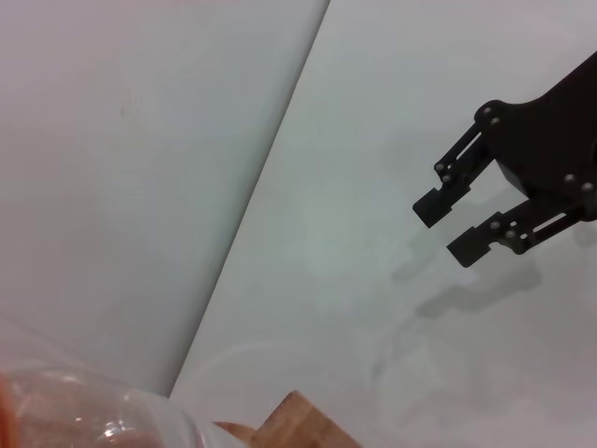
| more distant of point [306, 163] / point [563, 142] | point [306, 163] |
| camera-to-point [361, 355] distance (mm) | 409 |
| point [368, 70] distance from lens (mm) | 571 |
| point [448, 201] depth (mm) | 304 |
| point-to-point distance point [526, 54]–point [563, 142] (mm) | 284 |
